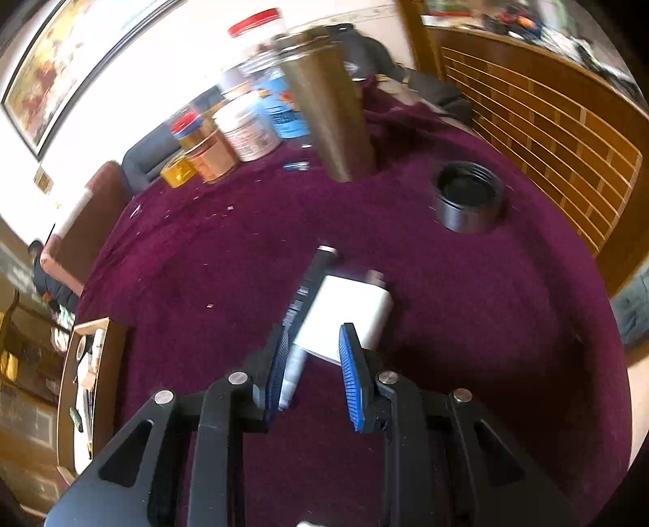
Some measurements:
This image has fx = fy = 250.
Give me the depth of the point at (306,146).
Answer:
13.4 inches
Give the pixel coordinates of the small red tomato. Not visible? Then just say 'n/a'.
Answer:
n/a
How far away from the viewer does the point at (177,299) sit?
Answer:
10.6 inches
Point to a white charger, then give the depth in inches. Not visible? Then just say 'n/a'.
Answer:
(345,314), 6.1 inches
